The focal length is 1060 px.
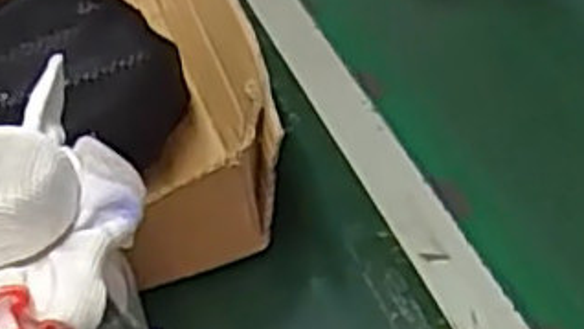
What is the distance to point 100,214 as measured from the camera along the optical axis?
319 mm

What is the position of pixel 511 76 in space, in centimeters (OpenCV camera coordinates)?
(13.1, -5.2, 63.1)

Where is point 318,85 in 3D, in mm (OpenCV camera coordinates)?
(15, -44, 588)

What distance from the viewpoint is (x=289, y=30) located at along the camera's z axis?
0.632 meters

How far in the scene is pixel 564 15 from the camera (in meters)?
0.648

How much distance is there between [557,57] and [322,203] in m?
0.201

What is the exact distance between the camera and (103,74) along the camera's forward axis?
51.8 cm

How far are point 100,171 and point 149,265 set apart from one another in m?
0.130

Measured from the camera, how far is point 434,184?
1.712 ft

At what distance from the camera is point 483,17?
2.234 feet

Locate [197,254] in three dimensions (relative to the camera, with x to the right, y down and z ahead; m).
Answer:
(-0.041, 0.039, 0.460)

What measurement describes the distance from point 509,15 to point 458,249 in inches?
9.38

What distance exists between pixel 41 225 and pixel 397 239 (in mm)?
215

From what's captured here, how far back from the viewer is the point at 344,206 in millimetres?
501

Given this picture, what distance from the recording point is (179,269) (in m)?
0.461

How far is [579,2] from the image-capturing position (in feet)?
2.129
